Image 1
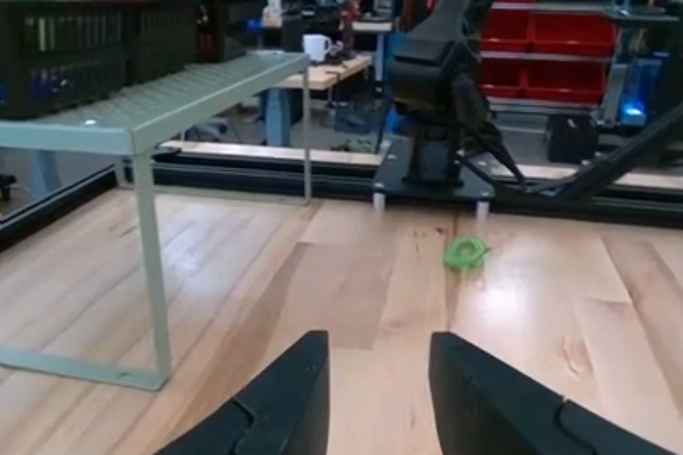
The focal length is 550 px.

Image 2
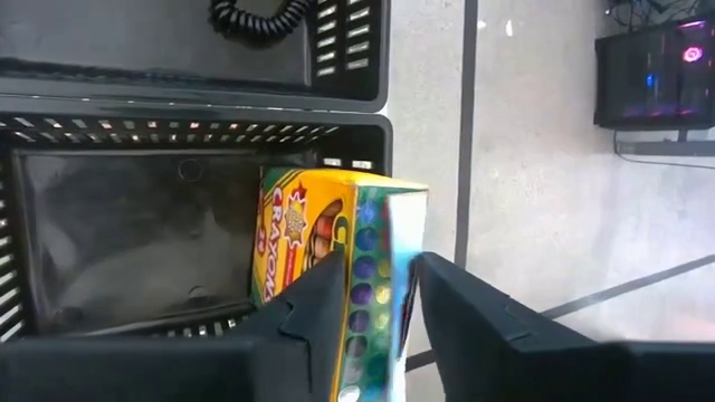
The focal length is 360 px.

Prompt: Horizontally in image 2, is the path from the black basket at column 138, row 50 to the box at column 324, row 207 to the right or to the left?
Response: right

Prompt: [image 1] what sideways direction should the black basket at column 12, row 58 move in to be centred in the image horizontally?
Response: right

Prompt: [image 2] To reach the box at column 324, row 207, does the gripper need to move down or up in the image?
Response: up

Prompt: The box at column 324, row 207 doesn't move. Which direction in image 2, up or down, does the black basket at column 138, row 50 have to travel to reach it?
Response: down

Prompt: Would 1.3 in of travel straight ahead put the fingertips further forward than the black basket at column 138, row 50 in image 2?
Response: nope

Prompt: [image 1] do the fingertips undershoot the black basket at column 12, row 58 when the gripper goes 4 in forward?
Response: yep

